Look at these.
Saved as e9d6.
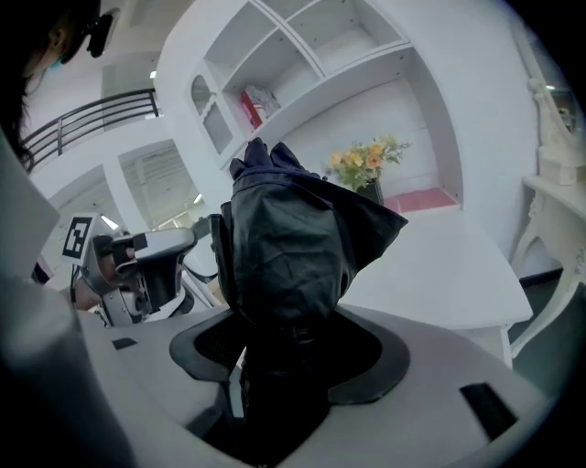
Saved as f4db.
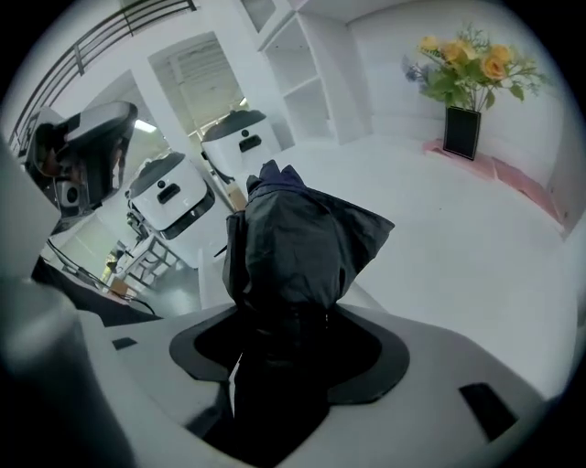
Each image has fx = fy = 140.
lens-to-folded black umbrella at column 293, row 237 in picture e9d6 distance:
76 millimetres
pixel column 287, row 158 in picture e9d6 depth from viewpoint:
97 millimetres
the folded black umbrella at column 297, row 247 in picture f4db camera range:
80 millimetres
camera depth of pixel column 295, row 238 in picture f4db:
80 millimetres
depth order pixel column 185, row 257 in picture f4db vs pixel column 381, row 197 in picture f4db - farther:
pixel column 185, row 257 in picture f4db
